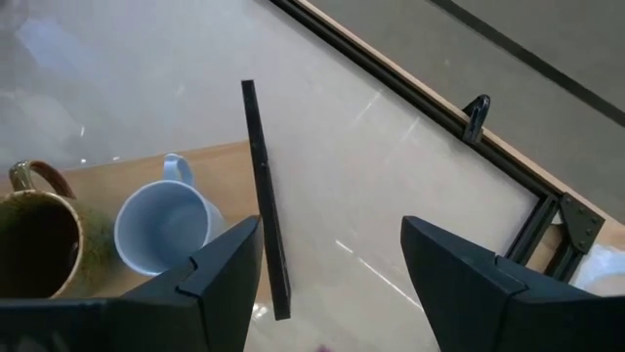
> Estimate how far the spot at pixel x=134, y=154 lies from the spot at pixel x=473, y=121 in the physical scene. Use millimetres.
493 mm.
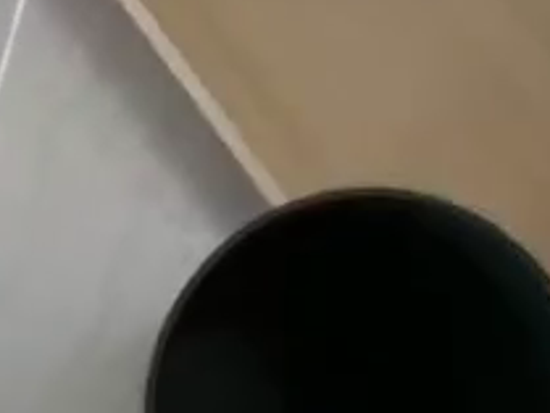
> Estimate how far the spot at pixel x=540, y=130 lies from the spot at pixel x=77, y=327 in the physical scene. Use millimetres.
165 mm.
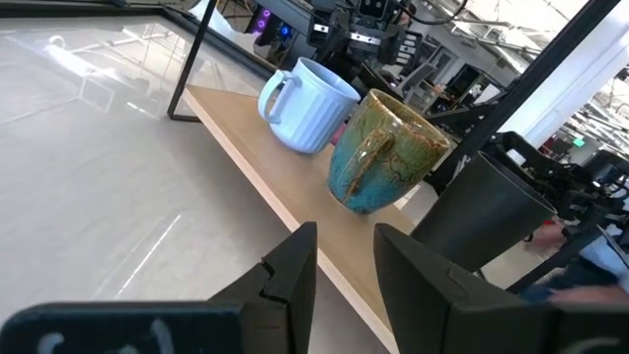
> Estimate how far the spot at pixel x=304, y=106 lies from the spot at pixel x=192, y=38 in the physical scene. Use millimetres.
441 mm.
